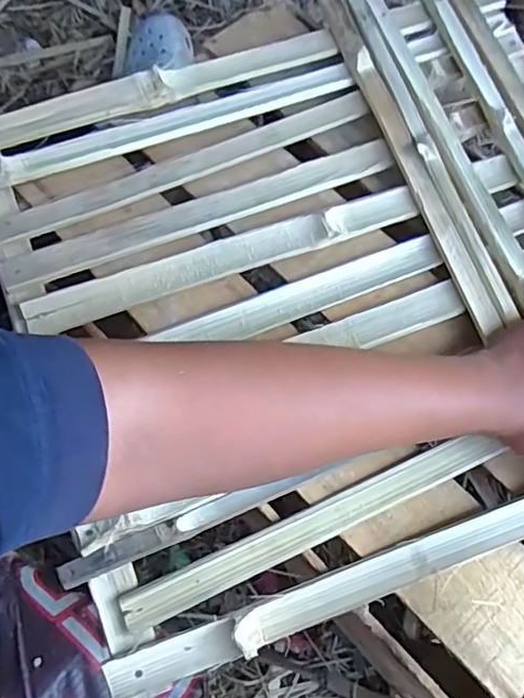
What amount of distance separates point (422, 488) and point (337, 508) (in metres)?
0.065

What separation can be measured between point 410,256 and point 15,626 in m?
0.457

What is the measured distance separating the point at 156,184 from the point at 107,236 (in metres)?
0.063

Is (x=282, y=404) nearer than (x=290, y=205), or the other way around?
(x=282, y=404)

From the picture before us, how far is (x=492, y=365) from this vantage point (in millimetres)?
418

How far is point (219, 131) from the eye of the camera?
0.569m

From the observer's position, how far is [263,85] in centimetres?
58.5

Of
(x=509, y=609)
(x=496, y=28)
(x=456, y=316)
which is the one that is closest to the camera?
(x=509, y=609)

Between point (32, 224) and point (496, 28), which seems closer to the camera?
point (32, 224)

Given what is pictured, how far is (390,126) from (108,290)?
27.8 centimetres

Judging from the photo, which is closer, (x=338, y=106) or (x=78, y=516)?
(x=78, y=516)

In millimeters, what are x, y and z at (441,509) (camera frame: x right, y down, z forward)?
(134, 120, 438)

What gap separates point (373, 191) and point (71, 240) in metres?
0.259

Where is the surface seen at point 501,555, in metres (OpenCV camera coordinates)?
(0.174, 0.151, 0.424)

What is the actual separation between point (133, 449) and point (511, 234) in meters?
0.371

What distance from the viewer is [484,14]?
1.961 feet

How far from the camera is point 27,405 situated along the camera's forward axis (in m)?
0.255

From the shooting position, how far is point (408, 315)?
0.490 metres

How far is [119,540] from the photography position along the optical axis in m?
0.435

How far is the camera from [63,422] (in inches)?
10.20

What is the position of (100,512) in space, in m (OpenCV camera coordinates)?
(-0.077, 0.081, 0.296)

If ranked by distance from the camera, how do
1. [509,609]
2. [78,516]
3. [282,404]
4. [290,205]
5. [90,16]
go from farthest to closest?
[90,16]
[290,205]
[509,609]
[282,404]
[78,516]

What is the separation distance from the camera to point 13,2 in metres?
1.077
